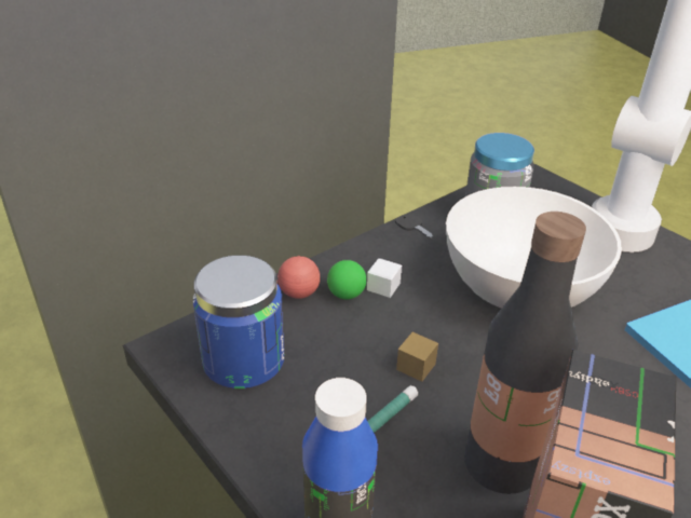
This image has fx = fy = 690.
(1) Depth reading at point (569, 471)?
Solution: Estimated at 35.4 centimeters.
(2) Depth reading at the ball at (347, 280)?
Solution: Estimated at 68.9 centimeters.
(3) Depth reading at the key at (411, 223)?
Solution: Estimated at 82.0 centimeters.
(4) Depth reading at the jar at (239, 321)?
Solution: Estimated at 56.5 centimeters.
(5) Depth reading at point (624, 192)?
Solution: Estimated at 76.3 centimeters.
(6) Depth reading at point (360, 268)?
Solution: Estimated at 70.0 centimeters.
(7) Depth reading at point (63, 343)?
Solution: Depth: 96.2 centimeters.
